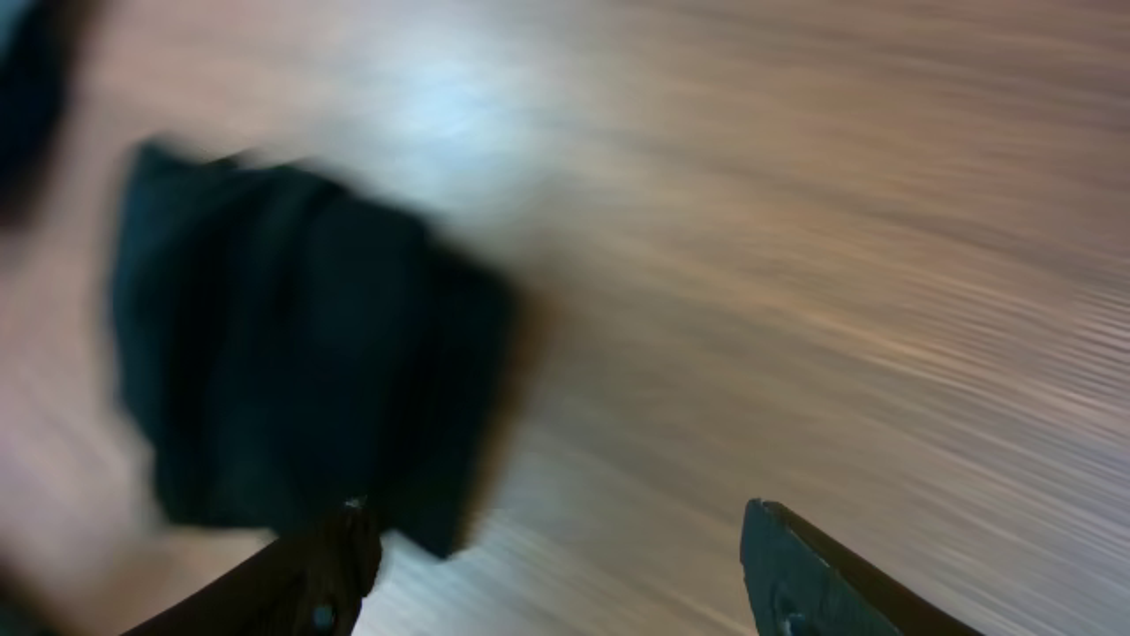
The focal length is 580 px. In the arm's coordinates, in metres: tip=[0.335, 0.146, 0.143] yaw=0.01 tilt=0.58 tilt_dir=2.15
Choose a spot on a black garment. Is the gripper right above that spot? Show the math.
Black garment: at (311, 327)
Where the gripper would land: (683, 417)
Gap right in the picture ≈ -0.148 m
Gap up in the picture ≈ 0.036 m
Picture right, in the arm's axes = (cos(yaw), sin(yaw)) = (cos(0.01), sin(0.01)) = (1.000, 0.010)
Picture up, in the arm's axes = (-sin(yaw), cos(yaw)) = (-0.010, 1.000)
Move = gap right * picture right + gap up * picture up = -0.148 * (1.000, 0.010) + 0.036 * (-0.010, 1.000) = (-0.148, 0.035) m
Target = tip + move = (0.335, 0.146) + (-0.148, 0.035) = (0.187, 0.181) m
Distance to move = sqrt((-0.148)^2 + 0.035^2) = 0.152 m
Lined up (within 0.02 m)? 0.152 >= 0.02, so no
